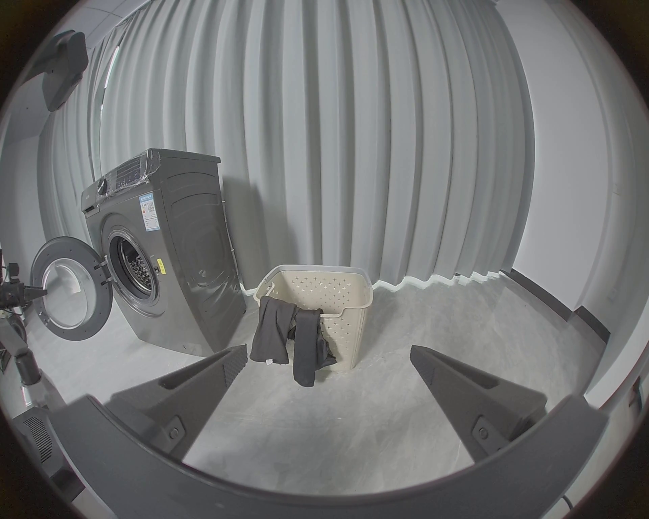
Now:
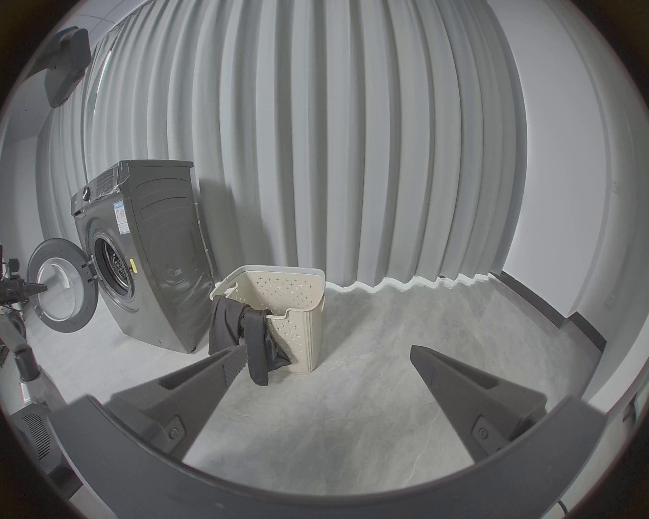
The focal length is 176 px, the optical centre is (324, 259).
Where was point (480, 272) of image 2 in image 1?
[492, 269]
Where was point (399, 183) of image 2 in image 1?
[421, 185]
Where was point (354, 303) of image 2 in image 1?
[380, 301]
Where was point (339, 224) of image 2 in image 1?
[366, 224]
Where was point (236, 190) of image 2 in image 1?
[263, 189]
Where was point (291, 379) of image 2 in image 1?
[333, 378]
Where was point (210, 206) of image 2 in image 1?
[234, 205]
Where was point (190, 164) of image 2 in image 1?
[217, 160]
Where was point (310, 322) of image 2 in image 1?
[362, 319]
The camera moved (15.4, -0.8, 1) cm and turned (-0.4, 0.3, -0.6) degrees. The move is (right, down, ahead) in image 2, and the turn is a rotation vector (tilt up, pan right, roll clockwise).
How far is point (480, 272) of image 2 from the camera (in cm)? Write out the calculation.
Same point in image 1: (492, 269)
Lens distortion: too large to triangulate
Depth ~ 111.0 cm
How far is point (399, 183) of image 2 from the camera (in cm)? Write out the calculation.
Same point in image 1: (421, 185)
Lens distortion: too large to triangulate
Depth ~ 95.1 cm
